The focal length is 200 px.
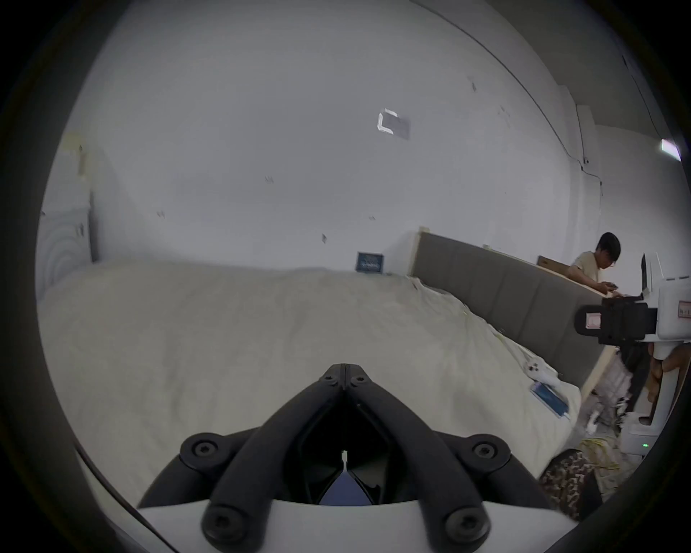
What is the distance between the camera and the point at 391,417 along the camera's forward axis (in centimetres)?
6.1

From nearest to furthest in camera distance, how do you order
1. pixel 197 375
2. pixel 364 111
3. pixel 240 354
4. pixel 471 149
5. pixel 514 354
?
1. pixel 197 375
2. pixel 240 354
3. pixel 514 354
4. pixel 364 111
5. pixel 471 149

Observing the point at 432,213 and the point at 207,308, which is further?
the point at 432,213

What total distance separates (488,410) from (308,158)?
4.098 ft

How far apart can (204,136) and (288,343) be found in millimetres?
1125

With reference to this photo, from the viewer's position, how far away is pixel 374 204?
115.8cm

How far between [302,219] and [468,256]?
86.2cm

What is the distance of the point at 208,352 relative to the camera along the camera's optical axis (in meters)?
0.374

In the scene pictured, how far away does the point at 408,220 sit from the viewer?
1.259m

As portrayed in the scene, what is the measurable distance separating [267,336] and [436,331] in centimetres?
52.8

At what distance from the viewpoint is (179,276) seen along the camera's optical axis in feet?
2.301

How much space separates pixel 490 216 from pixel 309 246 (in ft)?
5.215

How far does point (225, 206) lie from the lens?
2.991 ft

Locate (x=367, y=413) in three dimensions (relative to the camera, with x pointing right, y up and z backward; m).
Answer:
(0.008, -0.054, -0.068)

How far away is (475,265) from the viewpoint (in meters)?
0.786

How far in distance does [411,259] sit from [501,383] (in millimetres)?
1011

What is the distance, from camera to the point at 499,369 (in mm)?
449

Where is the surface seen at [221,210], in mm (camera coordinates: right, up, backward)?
(-656, 353, -909)

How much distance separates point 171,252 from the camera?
873 millimetres

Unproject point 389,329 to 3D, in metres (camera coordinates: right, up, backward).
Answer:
(0.136, -0.165, -0.616)

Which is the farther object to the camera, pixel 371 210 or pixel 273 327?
pixel 371 210

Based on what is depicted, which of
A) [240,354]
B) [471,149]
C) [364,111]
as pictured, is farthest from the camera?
[471,149]

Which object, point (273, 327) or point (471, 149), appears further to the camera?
point (471, 149)
